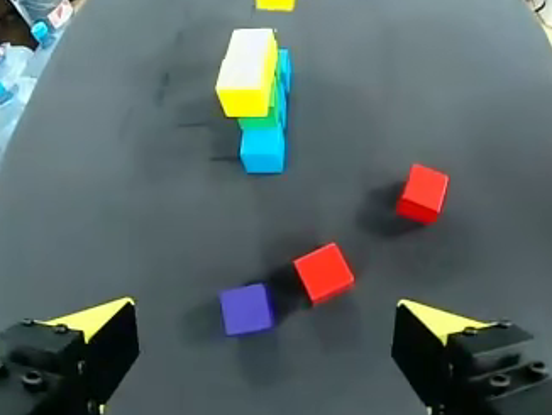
between the red cube at (324, 270) and the blue cube at (259, 143) which is further from camera
blue cube

the red cube at (324, 270), width
Report lengths in inches. Just the number.
1.2

How wide do my fingers need to spread to hold the blue cube at (259, 143) in inches? Just the number.
1.3

